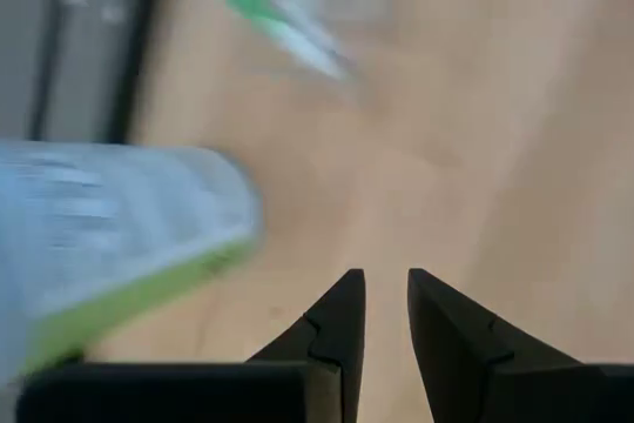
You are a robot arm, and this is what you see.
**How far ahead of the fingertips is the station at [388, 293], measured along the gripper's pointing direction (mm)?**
Estimated 158mm.

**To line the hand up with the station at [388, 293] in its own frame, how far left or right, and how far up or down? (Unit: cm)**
Move the gripper 2.0cm right and 10.1cm down.

